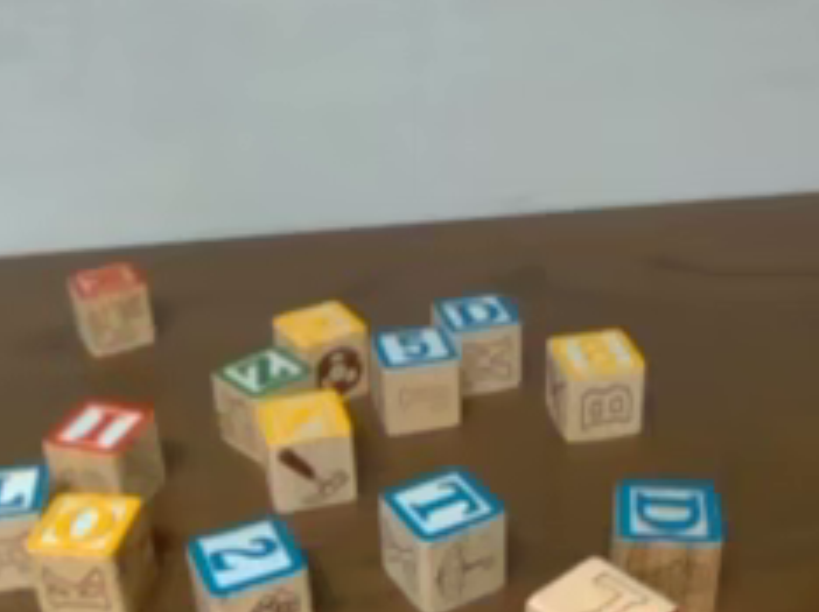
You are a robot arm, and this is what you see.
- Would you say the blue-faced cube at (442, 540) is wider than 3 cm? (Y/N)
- Y
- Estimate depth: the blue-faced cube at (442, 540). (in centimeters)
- 34.1 cm
